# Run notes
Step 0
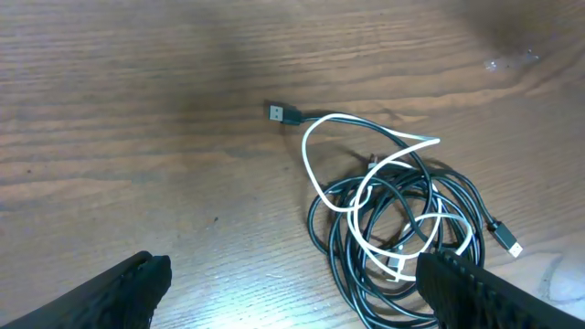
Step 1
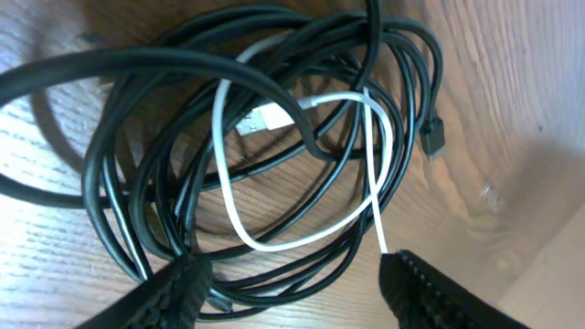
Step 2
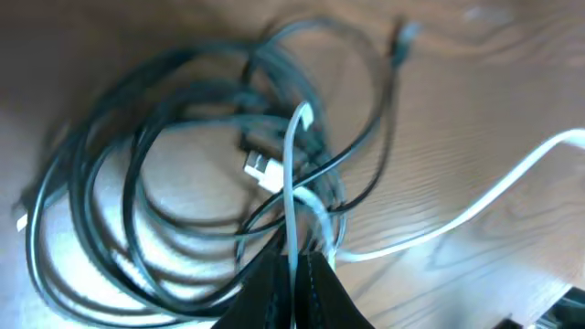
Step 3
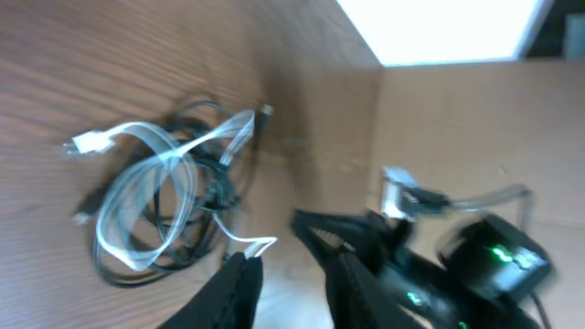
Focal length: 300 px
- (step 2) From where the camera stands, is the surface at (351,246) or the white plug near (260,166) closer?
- The white plug near (260,166)
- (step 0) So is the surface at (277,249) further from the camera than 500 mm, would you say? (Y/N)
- N
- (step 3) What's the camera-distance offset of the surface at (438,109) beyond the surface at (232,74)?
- 514 mm
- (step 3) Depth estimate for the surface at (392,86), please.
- 949 mm
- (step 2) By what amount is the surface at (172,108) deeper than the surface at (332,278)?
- 84 mm
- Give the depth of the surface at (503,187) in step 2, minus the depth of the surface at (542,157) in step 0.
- 52 mm
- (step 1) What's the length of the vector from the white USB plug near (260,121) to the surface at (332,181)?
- 58 mm
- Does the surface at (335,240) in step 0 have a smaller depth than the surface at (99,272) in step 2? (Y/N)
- N
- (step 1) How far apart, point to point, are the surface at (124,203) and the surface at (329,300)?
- 191 mm
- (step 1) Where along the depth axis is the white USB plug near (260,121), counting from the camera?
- 121 mm
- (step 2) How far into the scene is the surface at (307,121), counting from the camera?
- 201 mm
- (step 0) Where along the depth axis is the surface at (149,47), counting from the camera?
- 257 mm
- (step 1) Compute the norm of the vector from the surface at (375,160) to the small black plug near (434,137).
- 54 mm
